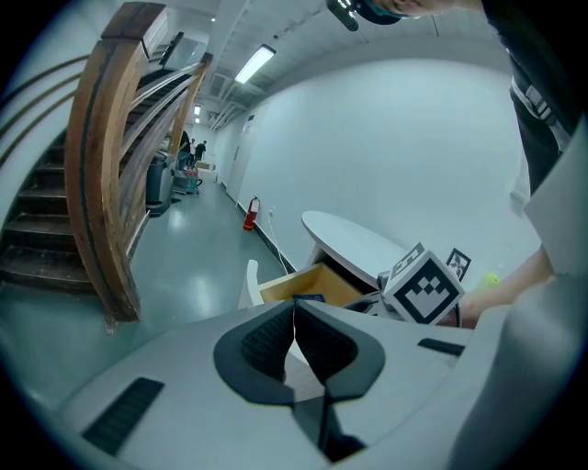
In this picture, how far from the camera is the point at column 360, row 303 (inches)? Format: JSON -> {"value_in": 7.6}
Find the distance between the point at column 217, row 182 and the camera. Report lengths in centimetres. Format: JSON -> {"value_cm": 440.7}
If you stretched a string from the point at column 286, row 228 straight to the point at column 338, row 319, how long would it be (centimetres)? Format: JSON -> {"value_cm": 138.5}
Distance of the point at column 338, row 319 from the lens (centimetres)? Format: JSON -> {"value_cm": 7.1}
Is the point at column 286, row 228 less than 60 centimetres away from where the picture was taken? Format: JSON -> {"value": false}
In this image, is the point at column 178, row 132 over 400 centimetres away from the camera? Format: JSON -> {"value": false}
